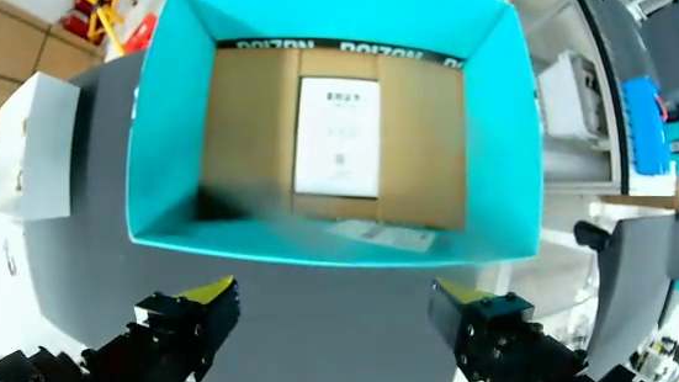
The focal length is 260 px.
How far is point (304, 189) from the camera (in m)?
0.349
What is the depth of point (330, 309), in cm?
35.2
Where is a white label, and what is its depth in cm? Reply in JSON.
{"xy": [337, 133], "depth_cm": 34.8}
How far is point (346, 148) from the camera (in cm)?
34.9
